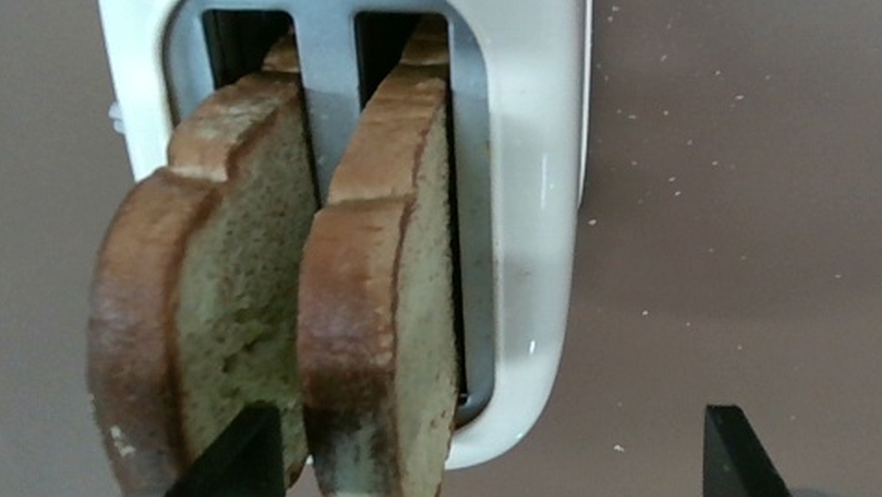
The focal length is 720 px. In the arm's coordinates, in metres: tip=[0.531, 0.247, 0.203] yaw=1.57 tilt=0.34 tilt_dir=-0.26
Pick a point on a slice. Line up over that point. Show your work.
Slice: at (377, 340)
Spot straight below the gripper: (520, 292)
Error right in the picture ≈ -0.019 m
Error up in the picture ≈ 0.035 m (measured parallel to the ground, though from here the point appears below the landing spot)
Picture right, in the arm's axes = (cos(yaw), sin(yaw)) = (cos(1.57), sin(1.57)) = (0.001, 1.000)
Picture up, in the arm's axes = (-sin(yaw), cos(yaw)) = (-1.000, 0.001)
Move = error right × picture right + error up × picture up = -0.019 × (0.001, 1.000) + 0.035 × (-1.000, 0.001) = (-0.035, -0.019) m
Target = tip + move = (0.531, 0.247) + (-0.035, -0.019) = (0.496, 0.228) m
Length of the move = √((-0.035)² + (-0.019)²) = 0.040 m
Lined up to begin with (within 0.02 m)? 0.040 ≥ 0.02, so no
